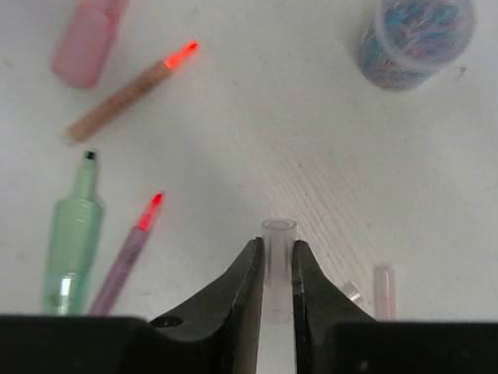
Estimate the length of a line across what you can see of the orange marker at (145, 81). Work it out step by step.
True size ~ 10.7 cm
Edges: (67, 141), (196, 43)
Size in pixels = sqrt((196 - 67)**2 + (141 - 43)**2) = 162 px
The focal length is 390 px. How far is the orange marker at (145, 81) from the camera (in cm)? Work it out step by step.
Depth = focal length * true size / size in pixels = 390 * 10.7 / 162 = 25.8 cm
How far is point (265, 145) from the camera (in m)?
0.269
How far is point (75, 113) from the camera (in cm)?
25.6
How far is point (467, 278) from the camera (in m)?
0.284
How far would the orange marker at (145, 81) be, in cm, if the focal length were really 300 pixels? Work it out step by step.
Depth = focal length * true size / size in pixels = 300 * 10.7 / 162 = 19.8 cm
